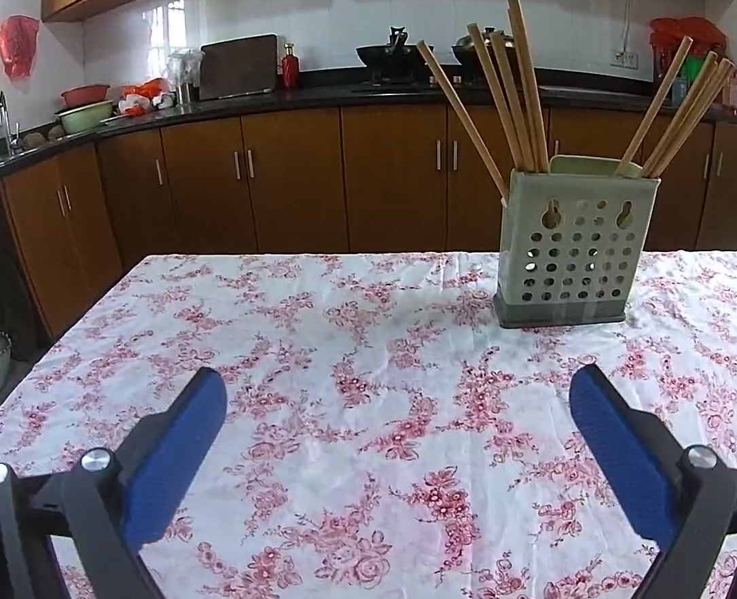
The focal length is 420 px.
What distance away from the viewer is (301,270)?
1.549ft

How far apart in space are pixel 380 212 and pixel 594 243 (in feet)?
4.091

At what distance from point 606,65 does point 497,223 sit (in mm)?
1087

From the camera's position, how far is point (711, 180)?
126.6 cm

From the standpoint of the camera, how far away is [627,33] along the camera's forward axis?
57.25 inches

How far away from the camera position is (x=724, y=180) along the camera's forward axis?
1.252 metres

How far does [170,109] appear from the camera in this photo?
172.1 centimetres

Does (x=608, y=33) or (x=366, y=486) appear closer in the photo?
(x=366, y=486)

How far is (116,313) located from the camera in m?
0.400

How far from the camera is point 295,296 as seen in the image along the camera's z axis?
1.387 ft

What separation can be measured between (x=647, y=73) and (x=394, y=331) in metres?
2.148

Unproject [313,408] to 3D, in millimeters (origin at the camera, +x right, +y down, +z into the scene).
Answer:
(-39, 77, 287)

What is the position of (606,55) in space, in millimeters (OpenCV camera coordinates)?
(1154, -1173, 1537)

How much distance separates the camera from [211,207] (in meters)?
1.563

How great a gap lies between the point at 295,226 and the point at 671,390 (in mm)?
1459

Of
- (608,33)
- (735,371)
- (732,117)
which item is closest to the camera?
(735,371)

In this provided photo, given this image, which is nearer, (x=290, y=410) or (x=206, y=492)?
(x=206, y=492)

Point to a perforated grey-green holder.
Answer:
(572, 248)
